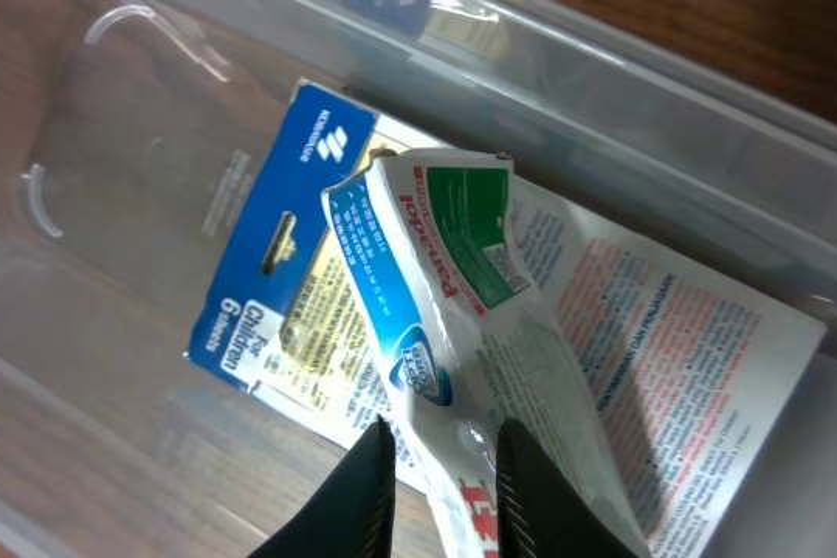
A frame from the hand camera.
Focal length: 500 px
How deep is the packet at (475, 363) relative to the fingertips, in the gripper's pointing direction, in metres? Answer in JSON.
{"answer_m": 0.008}
